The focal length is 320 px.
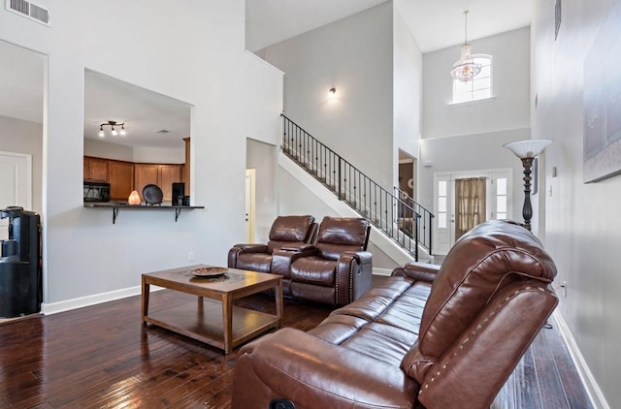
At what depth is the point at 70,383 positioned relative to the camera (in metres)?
1.92

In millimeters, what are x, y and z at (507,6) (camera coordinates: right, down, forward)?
(4125, -4145, 6684)

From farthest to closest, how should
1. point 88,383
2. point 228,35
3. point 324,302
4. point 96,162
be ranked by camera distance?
1. point 96,162
2. point 228,35
3. point 324,302
4. point 88,383

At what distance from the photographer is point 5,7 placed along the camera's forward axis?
9.61 ft

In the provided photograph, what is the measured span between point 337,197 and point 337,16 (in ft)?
13.5

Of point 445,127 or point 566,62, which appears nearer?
point 566,62

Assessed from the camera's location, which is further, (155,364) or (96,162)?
(96,162)

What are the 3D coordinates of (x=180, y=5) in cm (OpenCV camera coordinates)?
(-178, -274, 440)

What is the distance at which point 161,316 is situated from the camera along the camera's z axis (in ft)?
9.46

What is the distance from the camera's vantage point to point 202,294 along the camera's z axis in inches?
94.2

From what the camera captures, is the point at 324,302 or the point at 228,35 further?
the point at 228,35

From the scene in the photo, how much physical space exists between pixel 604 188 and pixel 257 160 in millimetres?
5989

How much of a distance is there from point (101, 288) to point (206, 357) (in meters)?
2.13

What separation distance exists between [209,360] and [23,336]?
5.46 feet

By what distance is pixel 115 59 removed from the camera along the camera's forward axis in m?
3.71

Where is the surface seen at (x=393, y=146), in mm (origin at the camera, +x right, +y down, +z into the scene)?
(1686, -1173, 6500)

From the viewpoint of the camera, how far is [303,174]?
6.28 meters

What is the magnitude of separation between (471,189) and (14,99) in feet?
29.8

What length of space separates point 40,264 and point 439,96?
28.9ft

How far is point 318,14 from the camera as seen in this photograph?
6887 mm

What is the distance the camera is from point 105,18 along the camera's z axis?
3607 millimetres

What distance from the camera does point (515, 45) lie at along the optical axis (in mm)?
7629

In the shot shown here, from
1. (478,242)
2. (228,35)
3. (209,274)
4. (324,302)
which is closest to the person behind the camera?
(478,242)
